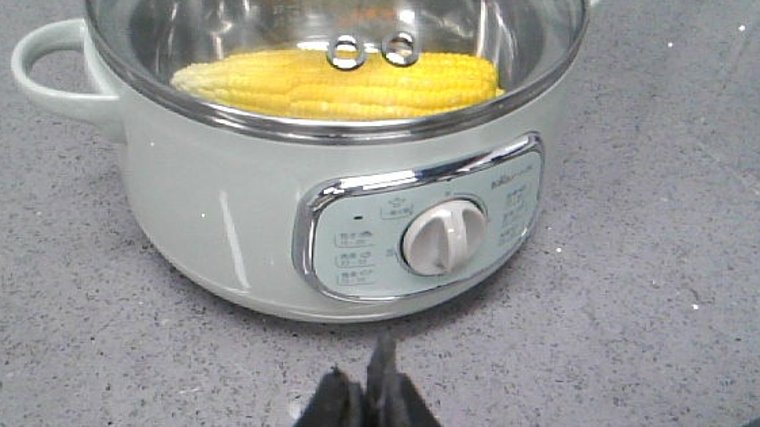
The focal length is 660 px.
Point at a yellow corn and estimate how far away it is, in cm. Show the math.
Pixel: (272, 82)
Opposite edges: (172, 81), (499, 89)
Apparent size = √((499 - 172)² + (89 - 81)²) = 327 px
Physical size ≈ 17.8 cm
Depth = focal length · physical size / apparent size = 660 · 17.8 / 327 = 35.9 cm
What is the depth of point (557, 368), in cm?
34.5
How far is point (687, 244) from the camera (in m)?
0.407
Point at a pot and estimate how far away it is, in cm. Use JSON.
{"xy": [300, 217], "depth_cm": 27.4}
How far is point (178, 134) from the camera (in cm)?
26.8
